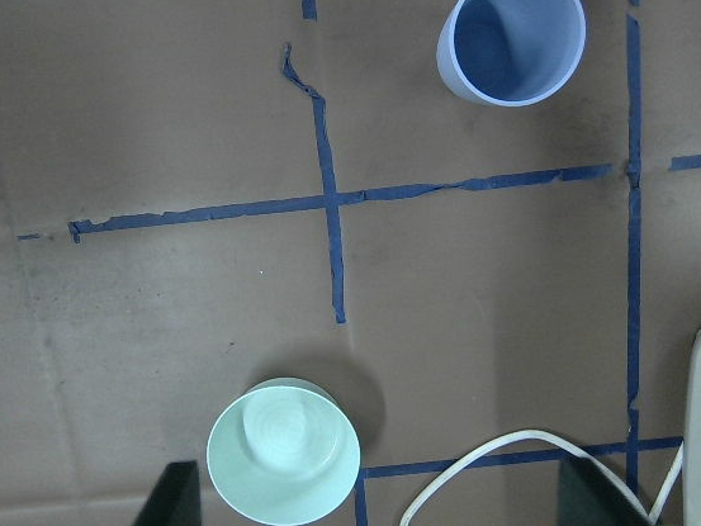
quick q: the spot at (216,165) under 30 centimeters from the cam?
nope

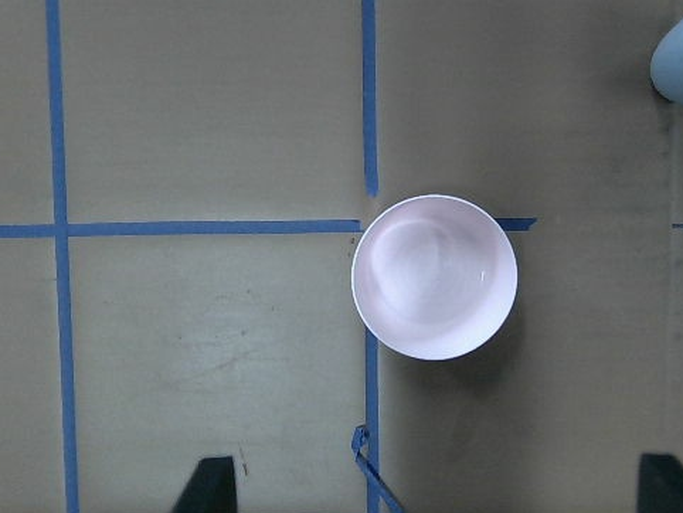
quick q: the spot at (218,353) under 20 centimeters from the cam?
nope

